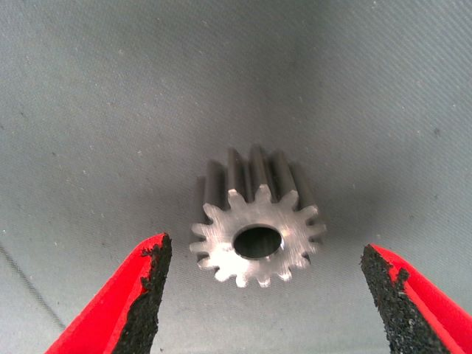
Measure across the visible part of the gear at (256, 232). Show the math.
Physical size ≈ 4.5 cm
Opposite edges: (243, 286), (278, 152)
Size in the image = √((278 − 243)² + (286 − 152)²) = 138 px
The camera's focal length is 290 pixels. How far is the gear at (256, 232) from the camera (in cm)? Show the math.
Depth = focal length × physical size ÷ size in the image = 290 × 4.5 ÷ 138 = 9.5 cm
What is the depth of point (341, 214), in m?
0.114
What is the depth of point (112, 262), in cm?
12.2
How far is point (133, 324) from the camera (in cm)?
6.4
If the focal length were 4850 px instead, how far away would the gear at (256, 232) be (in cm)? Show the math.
Depth = focal length × physical size ÷ size in the image = 4850 × 4.5 ÷ 138 = 158.2 cm
